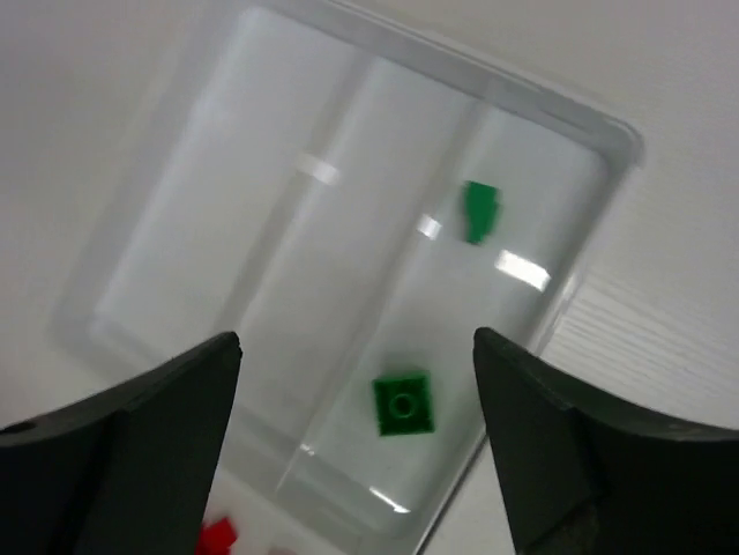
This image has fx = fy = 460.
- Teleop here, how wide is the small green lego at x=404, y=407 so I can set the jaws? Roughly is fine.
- 3 centimetres.
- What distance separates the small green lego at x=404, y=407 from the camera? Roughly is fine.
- 25 centimetres.
